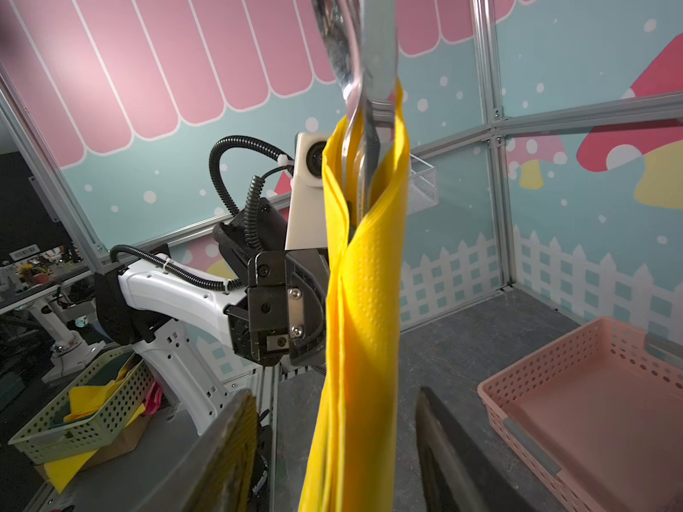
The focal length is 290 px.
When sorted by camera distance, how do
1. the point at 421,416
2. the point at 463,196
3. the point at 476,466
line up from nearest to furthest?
the point at 476,466, the point at 421,416, the point at 463,196

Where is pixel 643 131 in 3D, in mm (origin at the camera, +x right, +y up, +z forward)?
(486, 189, 465)

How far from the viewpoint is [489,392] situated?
0.504 meters

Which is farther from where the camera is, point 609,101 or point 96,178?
point 96,178

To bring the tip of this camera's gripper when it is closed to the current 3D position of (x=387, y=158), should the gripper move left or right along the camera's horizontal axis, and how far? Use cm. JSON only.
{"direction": "right", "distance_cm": 1.7}

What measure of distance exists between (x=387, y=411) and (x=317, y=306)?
0.090m

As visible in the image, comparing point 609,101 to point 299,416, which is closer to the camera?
point 609,101

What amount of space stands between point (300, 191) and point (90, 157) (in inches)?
27.28

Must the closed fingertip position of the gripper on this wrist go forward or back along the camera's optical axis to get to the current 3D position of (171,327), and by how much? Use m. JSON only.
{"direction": "forward", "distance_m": 0.337}

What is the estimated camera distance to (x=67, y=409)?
2.330ft

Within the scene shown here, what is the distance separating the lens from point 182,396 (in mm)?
442

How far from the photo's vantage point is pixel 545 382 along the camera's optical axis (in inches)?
21.23

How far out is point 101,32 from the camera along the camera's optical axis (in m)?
0.553

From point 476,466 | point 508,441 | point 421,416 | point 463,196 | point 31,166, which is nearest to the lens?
point 476,466

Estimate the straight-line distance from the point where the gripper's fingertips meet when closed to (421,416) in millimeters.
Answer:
28

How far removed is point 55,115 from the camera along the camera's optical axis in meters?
0.577

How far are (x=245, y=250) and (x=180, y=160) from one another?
1.714 ft

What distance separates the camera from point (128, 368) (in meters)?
0.734

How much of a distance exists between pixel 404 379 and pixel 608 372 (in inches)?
14.54

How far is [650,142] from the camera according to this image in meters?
0.461

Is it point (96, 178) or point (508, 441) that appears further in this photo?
point (96, 178)

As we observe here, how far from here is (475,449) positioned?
7.0 centimetres

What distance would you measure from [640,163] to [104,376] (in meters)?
1.313

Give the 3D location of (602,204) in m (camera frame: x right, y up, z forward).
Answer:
(0.506, 0.096, 0.565)

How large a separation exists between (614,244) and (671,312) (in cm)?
13.2

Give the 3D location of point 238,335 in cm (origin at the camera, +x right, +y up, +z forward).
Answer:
(-11.0, -7.9, 30.7)

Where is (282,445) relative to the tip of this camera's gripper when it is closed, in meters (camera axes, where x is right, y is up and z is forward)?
(-0.120, -0.318, 0.508)
